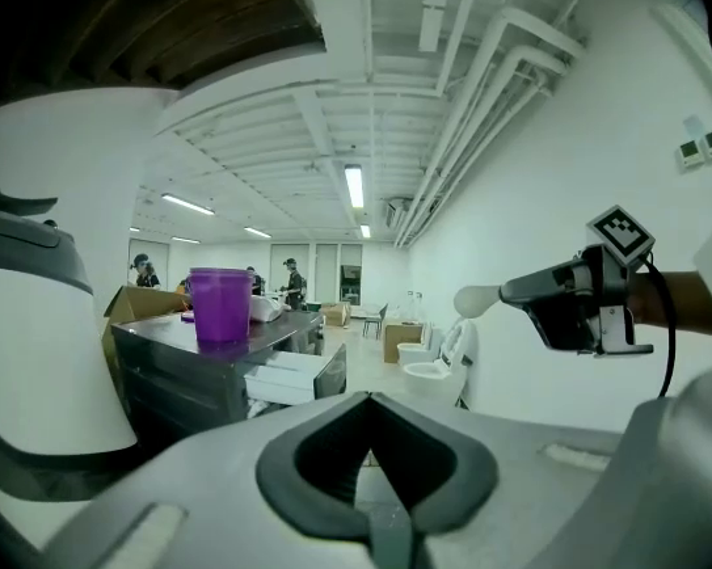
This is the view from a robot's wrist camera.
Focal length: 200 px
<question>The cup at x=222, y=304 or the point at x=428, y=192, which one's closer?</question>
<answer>cup at x=222, y=304</answer>
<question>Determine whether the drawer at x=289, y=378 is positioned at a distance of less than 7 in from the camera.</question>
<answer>nope</answer>
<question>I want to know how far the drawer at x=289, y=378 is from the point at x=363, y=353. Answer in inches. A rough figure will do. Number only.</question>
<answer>128</answer>
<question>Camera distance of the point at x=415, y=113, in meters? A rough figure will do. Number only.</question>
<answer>1.49</answer>
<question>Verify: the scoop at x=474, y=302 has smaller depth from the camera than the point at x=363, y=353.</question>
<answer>yep</answer>
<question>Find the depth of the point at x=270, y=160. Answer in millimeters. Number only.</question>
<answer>2334</answer>
